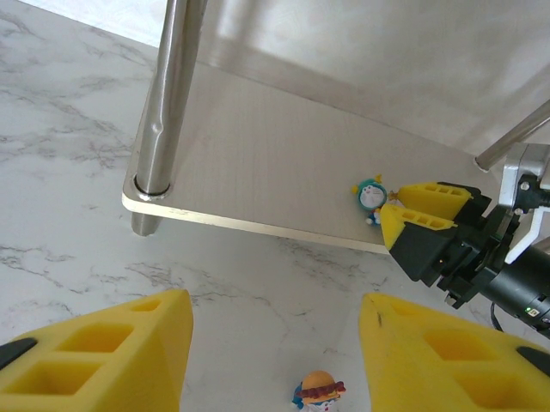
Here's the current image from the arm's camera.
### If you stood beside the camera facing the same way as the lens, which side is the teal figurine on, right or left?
right

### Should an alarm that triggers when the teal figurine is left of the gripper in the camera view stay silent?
yes

